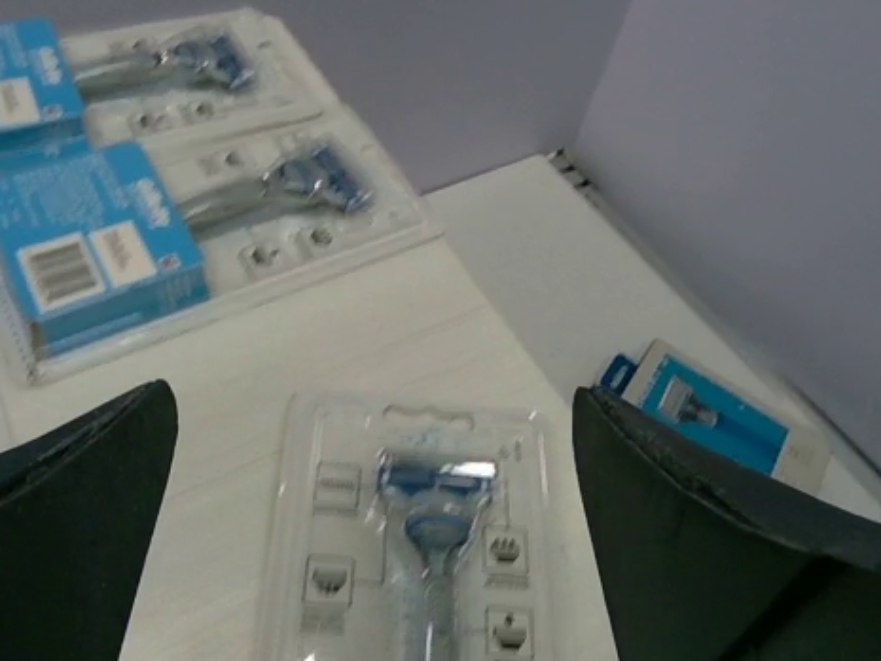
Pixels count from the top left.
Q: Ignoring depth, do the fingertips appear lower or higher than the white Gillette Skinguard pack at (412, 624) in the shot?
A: Higher.
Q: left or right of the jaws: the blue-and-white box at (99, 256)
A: Left.
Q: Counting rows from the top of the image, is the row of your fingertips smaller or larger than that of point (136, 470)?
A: Smaller.
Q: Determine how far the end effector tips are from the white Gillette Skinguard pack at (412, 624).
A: 12.6 centimeters.
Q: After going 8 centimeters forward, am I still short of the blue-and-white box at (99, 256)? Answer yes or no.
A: Yes.
